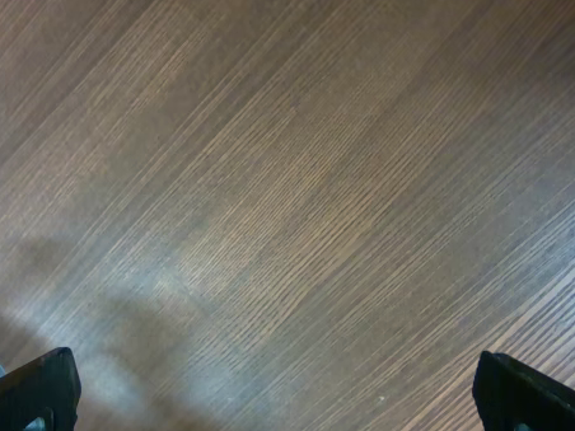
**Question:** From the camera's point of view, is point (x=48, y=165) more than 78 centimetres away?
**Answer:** nope

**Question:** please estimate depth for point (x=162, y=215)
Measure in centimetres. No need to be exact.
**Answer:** roughly 34 centimetres

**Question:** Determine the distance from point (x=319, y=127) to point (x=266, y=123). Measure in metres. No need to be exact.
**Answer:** roughly 0.04 metres

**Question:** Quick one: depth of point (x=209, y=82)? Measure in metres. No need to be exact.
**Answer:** roughly 0.33 metres

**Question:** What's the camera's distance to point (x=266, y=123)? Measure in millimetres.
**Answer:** roughly 321 millimetres

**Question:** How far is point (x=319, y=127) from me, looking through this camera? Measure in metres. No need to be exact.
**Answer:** roughly 0.31 metres

